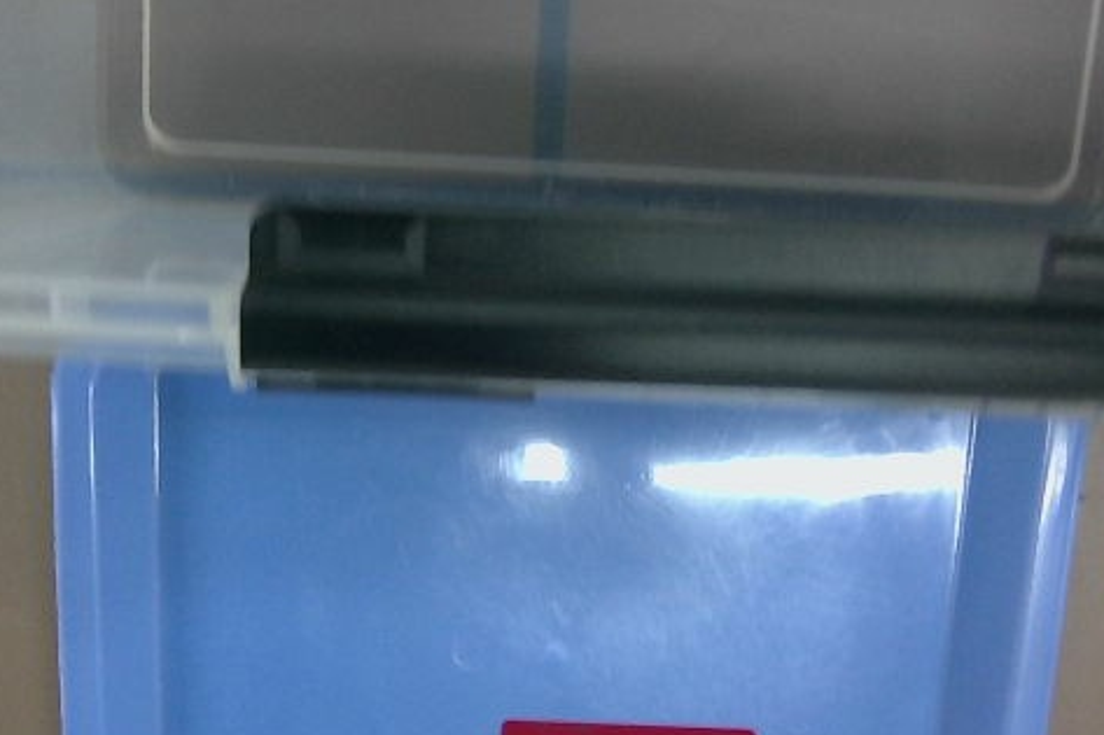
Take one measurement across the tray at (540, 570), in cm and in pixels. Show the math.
True size ~ 33.9 cm
Edge pixels: (59, 661), (1045, 716)
Apparent size = sqrt((1045 - 59)**2 + (716 - 661)**2) = 988 px
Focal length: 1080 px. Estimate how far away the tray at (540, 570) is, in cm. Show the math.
Distance = focal length * true size / apparent size = 1080 * 33.9 / 988 = 37.1 cm
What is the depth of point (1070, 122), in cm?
35.7
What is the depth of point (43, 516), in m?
0.372
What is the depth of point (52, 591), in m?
0.377
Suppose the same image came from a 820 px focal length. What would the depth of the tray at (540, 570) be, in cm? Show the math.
Distance = focal length * true size / apparent size = 820 * 33.9 / 988 = 28.1 cm
